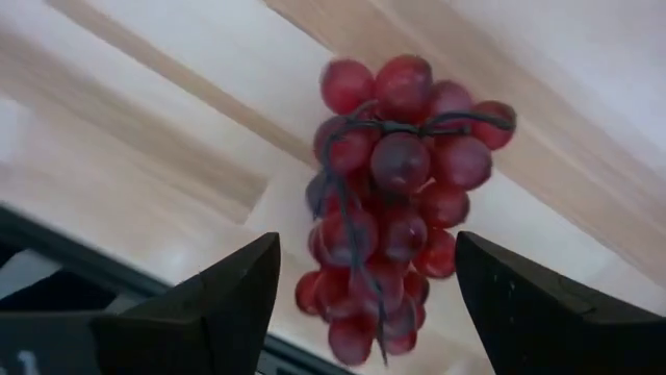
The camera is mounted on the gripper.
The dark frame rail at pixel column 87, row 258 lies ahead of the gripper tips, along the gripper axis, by 5.9 centimetres.
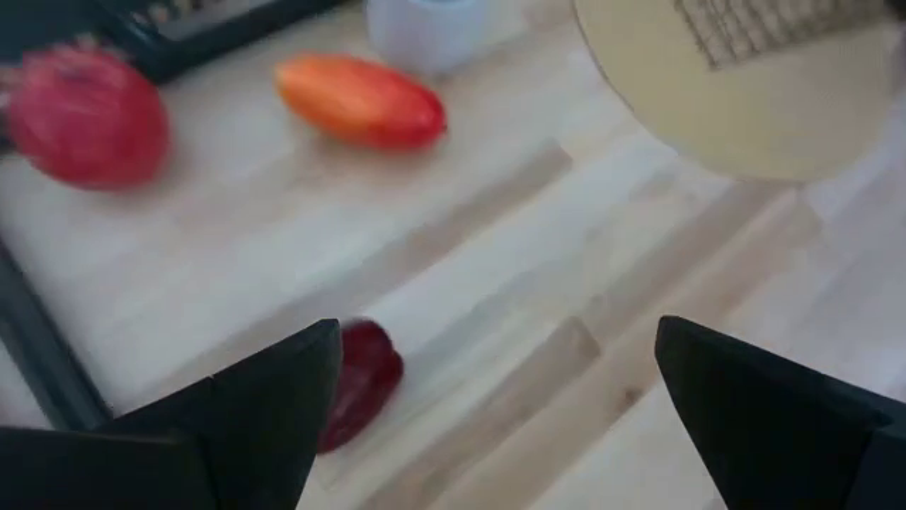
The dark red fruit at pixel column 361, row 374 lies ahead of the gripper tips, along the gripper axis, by 13.1 centimetres.
